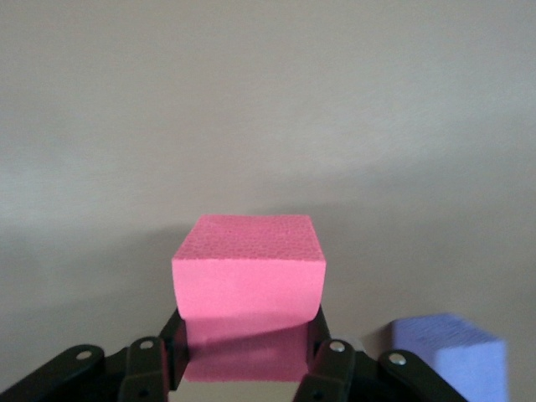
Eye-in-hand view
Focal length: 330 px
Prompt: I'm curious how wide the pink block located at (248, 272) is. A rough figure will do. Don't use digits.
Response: Fifty-seven millimetres.

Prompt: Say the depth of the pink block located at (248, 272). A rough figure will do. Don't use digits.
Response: One hundred twenty-three millimetres.

